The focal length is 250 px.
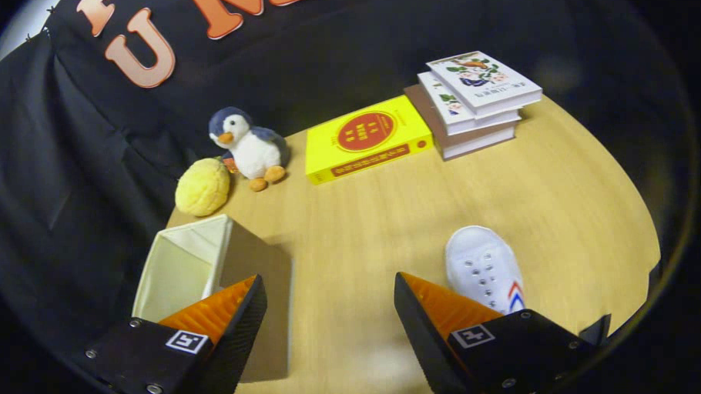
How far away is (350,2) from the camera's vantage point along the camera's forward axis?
447mm

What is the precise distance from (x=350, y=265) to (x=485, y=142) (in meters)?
0.345

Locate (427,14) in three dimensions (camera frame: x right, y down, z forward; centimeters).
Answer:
(22.1, -53.4, 46.6)

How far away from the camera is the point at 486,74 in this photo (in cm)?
40.6

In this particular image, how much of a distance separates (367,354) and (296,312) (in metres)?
0.136

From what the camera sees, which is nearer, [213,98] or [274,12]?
[274,12]

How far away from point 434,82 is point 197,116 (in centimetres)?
78.3

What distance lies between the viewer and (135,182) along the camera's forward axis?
0.807 meters

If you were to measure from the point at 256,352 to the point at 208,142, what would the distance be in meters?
0.889

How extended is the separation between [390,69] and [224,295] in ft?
2.338

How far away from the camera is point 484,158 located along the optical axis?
40.8cm

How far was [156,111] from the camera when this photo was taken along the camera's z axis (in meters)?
0.701

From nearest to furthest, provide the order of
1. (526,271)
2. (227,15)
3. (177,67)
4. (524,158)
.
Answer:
(526,271)
(524,158)
(227,15)
(177,67)

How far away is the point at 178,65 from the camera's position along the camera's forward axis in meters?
0.552

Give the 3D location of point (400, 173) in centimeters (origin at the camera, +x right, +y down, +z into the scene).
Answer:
(9.4, -4.9, 46.1)

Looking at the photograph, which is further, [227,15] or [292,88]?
[292,88]

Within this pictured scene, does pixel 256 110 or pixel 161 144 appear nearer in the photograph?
pixel 256 110

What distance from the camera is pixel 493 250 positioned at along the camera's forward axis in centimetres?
26.3

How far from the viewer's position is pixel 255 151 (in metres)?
0.528

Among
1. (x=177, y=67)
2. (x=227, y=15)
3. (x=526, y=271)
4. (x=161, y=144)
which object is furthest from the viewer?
(x=161, y=144)

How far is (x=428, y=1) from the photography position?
434mm

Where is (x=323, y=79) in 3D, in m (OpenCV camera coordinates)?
(-0.070, -0.384, 0.648)

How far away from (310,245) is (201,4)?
763 millimetres
